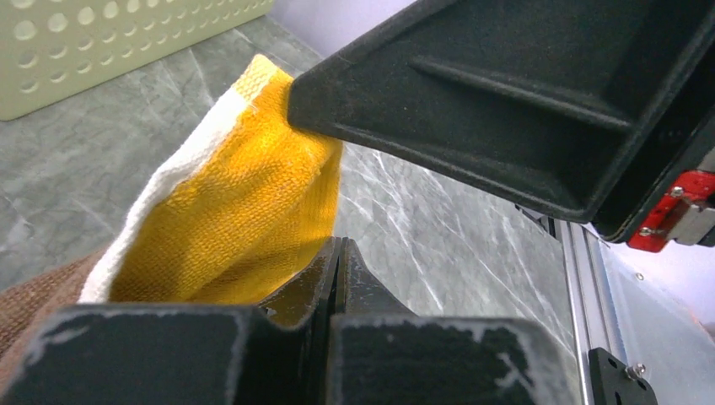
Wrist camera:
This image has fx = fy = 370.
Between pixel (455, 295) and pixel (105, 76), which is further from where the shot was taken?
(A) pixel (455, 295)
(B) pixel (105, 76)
(A) pixel (455, 295)
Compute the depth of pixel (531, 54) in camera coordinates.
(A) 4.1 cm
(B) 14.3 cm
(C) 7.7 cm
(C) 7.7 cm
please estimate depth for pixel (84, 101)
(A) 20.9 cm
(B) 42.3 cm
(A) 20.9 cm
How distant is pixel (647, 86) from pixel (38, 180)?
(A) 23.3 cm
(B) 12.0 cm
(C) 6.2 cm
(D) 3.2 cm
(A) 23.3 cm
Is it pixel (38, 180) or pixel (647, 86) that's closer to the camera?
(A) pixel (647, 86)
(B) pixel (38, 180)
(A) pixel (647, 86)
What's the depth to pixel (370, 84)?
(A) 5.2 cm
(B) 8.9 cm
(B) 8.9 cm
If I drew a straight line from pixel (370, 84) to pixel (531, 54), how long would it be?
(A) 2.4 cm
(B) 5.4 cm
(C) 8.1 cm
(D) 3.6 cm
(D) 3.6 cm
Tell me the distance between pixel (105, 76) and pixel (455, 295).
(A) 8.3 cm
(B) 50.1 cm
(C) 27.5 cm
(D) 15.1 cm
(C) 27.5 cm
